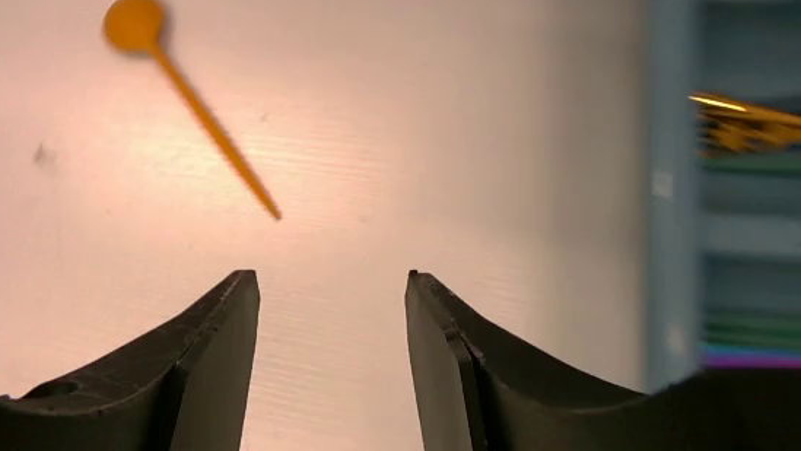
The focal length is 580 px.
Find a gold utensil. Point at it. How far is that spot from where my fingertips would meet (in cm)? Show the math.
Where the fingertips would meet: pixel (329, 284), depth: about 14.9 cm
Gold utensil: pixel (743, 121), depth: about 29.5 cm
Ahead = object depth - fingertip depth = 29.5 - 14.9 = 14.6 cm
Right of the fingertips: about 21.5 cm
Down from the fingertips: about -6.3 cm
Distance = sqrt(ahead^2 + right^2 + down^2) = sqrt(14.6^2 + 21.5^2 + (-6.3)^2) = 26.7 cm
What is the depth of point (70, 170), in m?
0.350
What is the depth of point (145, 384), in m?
0.076
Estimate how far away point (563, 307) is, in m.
0.302
